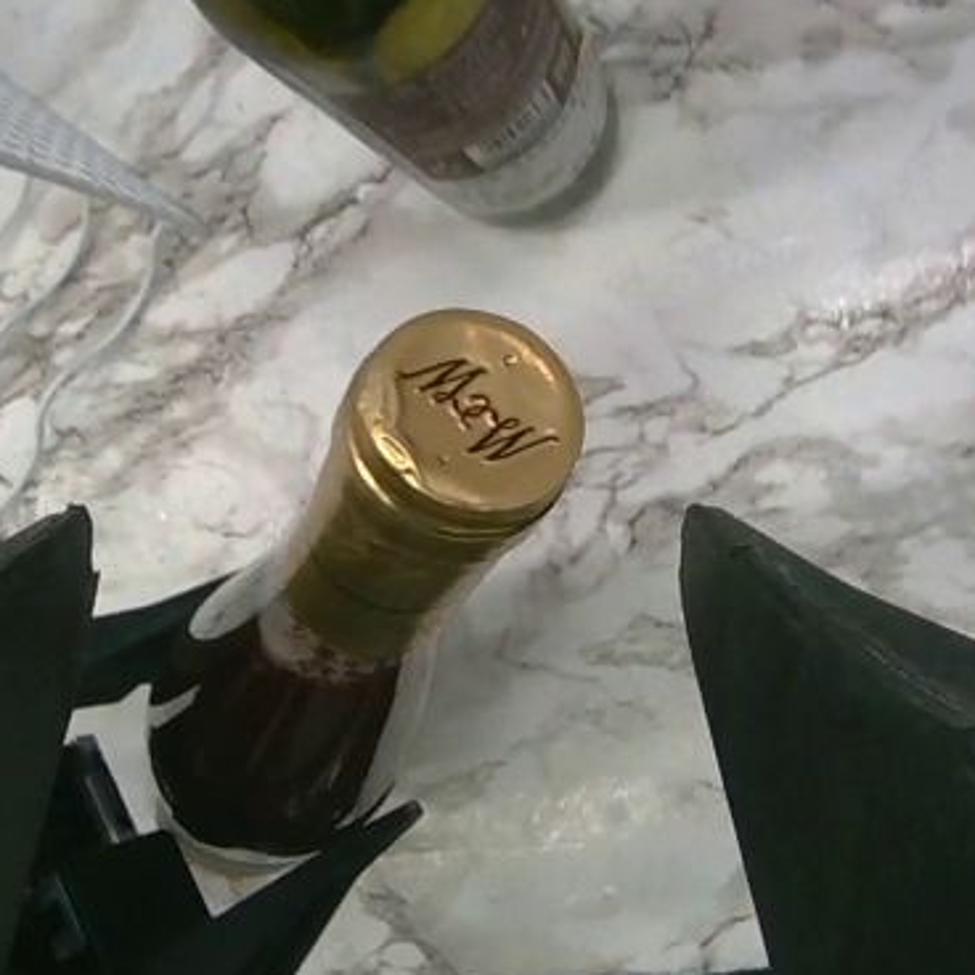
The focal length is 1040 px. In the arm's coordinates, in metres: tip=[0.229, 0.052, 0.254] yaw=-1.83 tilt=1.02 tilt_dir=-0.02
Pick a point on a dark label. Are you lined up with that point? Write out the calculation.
Dark label: at (496, 91)
Spot straight below the gripper: (652, 520)
Error right in the image: about -0.015 m
Error up in the image: about 0.112 m
Image right, in the arm's axes = (cos(yaw), sin(yaw)) = (cos(-1.83), sin(-1.83)) = (-0.256, -0.967)
Image up, in the arm's axes = (-sin(yaw), cos(yaw)) = (0.967, -0.256)
Move = error right * image right + error up * image up = -0.015 * (-0.256, -0.967) + 0.112 * (0.967, -0.256) = (0.112, -0.014) m
Goal = tip + move = (0.229, 0.052) + (0.112, -0.014) = (0.341, 0.038) m
Distance to move = sqrt(0.112^2 + (-0.014)^2) = 0.113 m
Lined up (within 0.02 m)? 0.113 >= 0.02, so no
